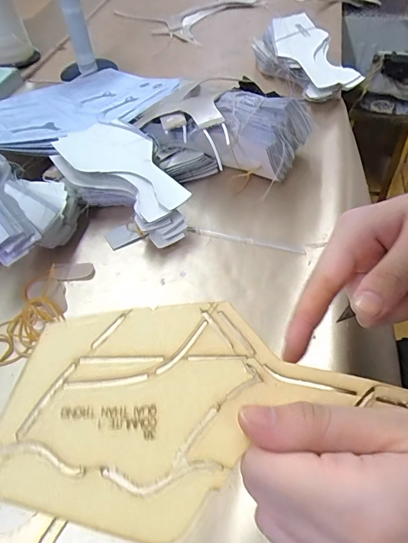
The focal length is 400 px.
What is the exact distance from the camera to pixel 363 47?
82.6 centimetres

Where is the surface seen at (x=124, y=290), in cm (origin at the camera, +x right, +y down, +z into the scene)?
(-7.6, 1.8, 37.7)

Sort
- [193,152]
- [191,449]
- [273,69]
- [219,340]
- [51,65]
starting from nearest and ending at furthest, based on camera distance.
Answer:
[191,449] → [219,340] → [193,152] → [273,69] → [51,65]

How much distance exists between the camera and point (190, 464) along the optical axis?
0.471 ft

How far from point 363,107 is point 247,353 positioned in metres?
0.89

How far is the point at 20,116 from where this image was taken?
0.51 metres

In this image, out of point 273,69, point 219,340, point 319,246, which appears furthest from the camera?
point 273,69

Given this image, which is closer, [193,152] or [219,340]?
[219,340]

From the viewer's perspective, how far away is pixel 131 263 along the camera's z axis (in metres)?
0.40

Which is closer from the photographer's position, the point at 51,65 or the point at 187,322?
the point at 187,322

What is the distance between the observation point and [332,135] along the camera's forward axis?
1.654 feet

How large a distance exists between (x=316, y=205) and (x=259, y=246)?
0.09 metres

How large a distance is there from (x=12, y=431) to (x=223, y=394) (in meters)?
0.08

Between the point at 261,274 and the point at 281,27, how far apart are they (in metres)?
0.42

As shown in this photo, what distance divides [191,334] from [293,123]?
1.166 ft

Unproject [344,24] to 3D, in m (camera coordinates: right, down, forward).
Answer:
(0.283, -0.499, 0.797)

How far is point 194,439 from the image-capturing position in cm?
14.8

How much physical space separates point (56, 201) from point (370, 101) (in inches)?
30.85

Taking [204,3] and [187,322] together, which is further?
[204,3]

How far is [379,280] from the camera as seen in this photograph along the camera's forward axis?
19.1cm

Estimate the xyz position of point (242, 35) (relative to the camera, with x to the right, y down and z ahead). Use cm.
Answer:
(7.2, -43.9, 73.6)

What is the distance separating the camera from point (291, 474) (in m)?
0.13

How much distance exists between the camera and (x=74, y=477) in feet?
0.45
